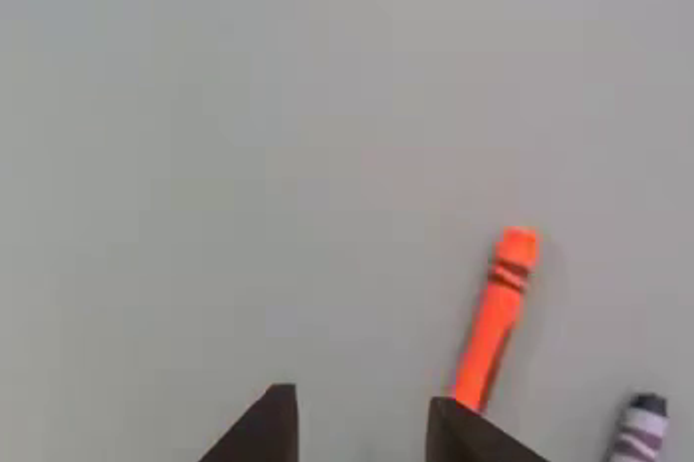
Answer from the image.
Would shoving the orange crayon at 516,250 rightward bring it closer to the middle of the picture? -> no
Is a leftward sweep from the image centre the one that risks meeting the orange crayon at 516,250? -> no
